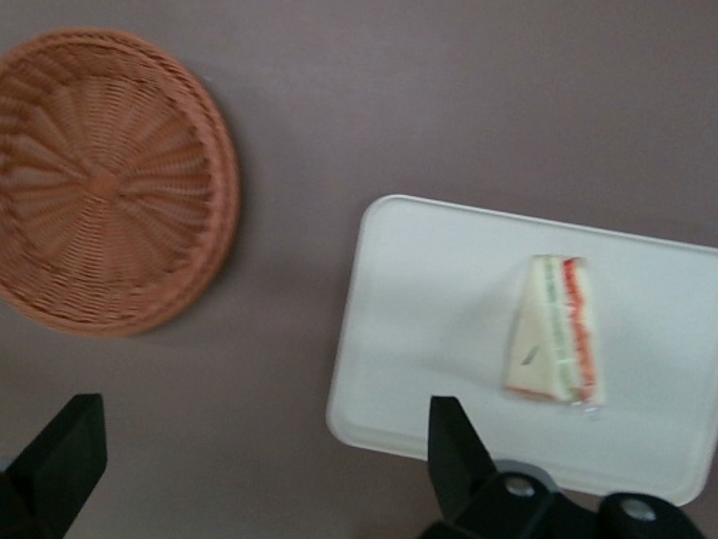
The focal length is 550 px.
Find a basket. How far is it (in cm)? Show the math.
Position in the image: (93, 182)
Edge pixels: (93, 31), (93, 334)
Span in pixels = 334 - 31 = 303 px
Real span ~ 28.9 cm
Depth = focal length * real span / span in pixels = 550 * 28.9 / 303 = 52.5 cm
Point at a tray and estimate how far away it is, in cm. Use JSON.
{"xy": [422, 332], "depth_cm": 56.1}
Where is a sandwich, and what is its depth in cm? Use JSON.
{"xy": [553, 329], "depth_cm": 49.6}
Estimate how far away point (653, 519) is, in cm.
9.1
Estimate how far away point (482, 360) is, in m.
0.558
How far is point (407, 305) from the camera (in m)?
0.559
